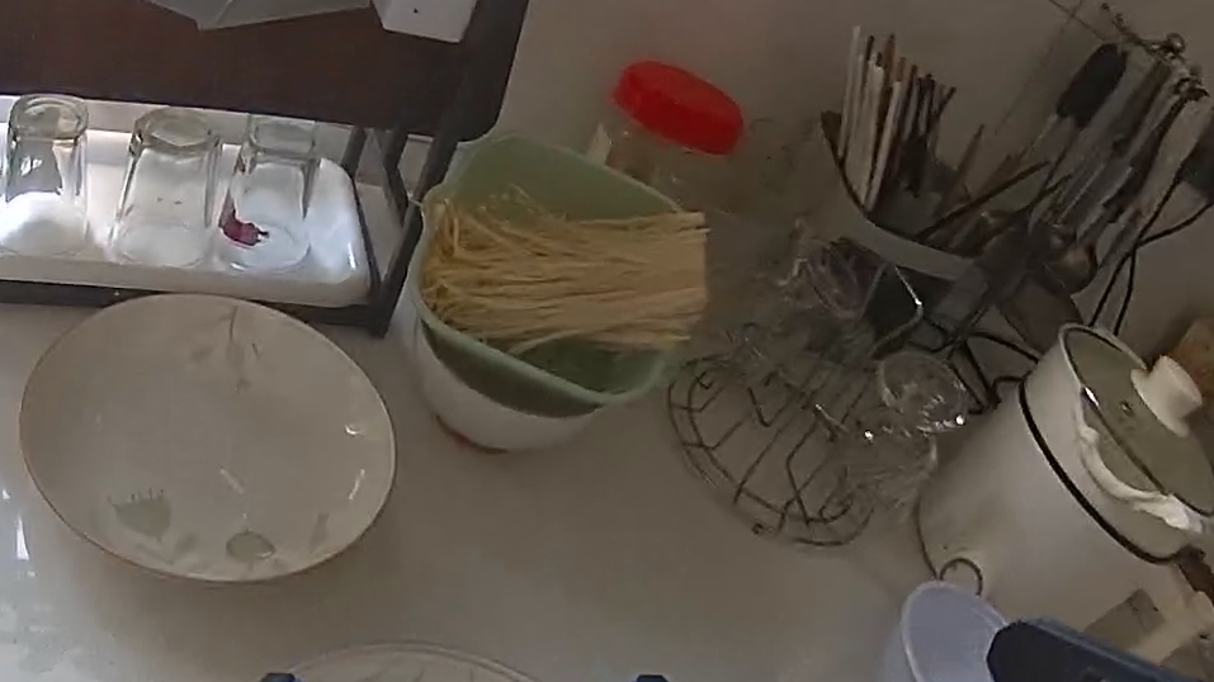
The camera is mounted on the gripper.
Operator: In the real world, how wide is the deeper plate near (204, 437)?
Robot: Probably around 18.9 cm.
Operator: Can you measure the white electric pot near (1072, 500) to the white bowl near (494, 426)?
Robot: It comes to 37.6 cm.
